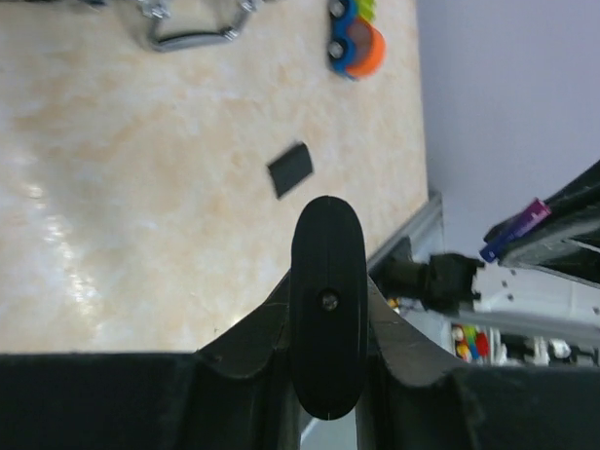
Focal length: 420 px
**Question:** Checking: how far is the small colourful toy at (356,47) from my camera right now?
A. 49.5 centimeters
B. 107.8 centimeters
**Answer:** A.

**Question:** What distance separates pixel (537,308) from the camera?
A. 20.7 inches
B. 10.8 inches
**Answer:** A.

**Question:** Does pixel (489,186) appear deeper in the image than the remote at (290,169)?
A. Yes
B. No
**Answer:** A.

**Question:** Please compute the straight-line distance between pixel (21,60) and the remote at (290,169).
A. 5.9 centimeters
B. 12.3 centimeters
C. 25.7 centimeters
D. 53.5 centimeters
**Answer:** C.

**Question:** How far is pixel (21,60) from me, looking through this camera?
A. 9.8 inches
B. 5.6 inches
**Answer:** A.

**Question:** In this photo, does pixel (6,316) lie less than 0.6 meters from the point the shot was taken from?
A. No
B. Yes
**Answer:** B.

